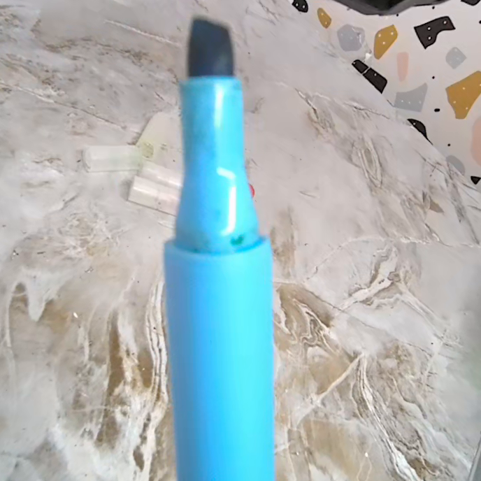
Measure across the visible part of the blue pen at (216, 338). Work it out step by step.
Real size ≈ 1.4 cm
Opposite edges: (168, 339), (272, 337)
Size in pixels = sqrt((272 - 168)^2 + (339 - 337)^2) = 104 px
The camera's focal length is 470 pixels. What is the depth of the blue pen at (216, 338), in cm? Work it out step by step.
Depth = focal length * real size / size in pixels = 470 * 1.4 / 104 = 6.3 cm
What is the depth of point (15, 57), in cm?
32.6
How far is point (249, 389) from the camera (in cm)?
6.3
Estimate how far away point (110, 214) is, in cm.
29.3
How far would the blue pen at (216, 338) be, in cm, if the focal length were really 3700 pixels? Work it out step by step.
Depth = focal length * real size / size in pixels = 3700 * 1.4 / 104 = 49.8 cm
